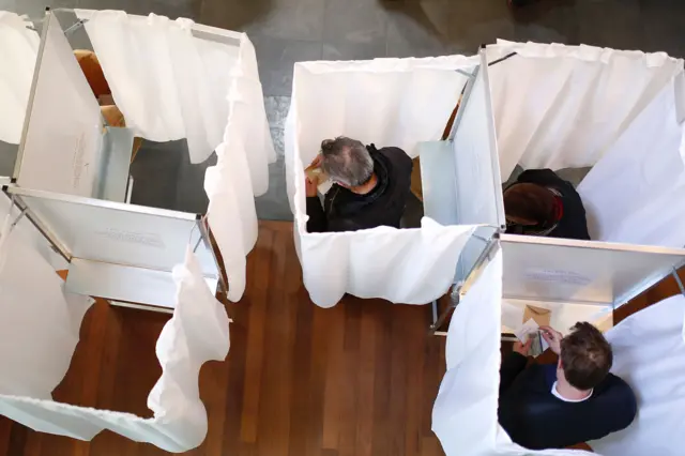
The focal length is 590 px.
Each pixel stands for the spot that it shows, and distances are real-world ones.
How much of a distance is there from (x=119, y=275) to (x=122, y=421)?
2.43ft

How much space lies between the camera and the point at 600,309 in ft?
7.04

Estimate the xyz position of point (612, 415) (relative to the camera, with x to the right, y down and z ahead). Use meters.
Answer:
(0.82, 0.57, 1.79)

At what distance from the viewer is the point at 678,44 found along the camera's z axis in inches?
121

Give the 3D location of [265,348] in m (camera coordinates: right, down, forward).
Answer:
(-0.32, 0.50, 2.45)

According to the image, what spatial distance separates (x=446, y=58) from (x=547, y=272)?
772 millimetres

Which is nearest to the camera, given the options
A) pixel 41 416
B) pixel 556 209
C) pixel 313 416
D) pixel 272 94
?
pixel 41 416

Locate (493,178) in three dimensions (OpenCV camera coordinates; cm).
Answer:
(46, -15, 177)

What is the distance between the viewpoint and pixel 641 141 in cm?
201

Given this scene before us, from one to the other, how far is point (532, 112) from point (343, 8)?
1.33 m

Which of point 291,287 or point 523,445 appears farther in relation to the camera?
point 291,287

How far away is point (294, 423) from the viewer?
2350 millimetres

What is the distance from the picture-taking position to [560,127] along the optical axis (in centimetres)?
229

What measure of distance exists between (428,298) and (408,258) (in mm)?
383

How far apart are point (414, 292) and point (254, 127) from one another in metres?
0.82

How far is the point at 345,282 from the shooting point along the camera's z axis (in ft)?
6.91

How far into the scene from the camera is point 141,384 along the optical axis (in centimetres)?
237

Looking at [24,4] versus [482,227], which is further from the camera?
[24,4]

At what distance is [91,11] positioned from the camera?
193 cm

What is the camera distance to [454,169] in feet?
7.55

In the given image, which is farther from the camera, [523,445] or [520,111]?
[520,111]

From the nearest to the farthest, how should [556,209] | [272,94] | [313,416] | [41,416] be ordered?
[41,416] < [556,209] < [313,416] < [272,94]

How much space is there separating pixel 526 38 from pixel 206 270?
81.2 inches
